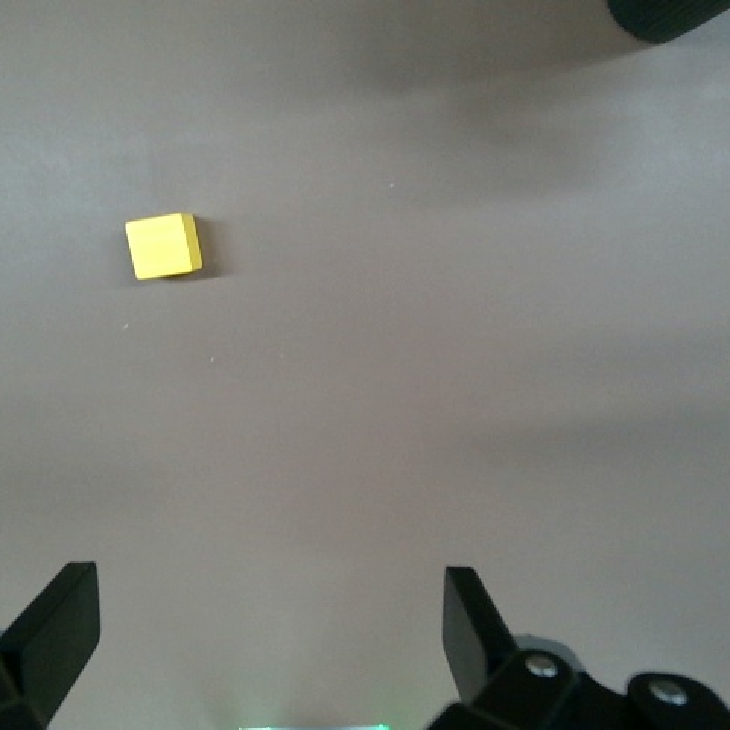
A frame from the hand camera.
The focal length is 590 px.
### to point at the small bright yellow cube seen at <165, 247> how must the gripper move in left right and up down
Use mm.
About 115 mm left and 122 mm up.

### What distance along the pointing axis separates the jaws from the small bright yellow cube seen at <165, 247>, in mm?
About 359 mm.

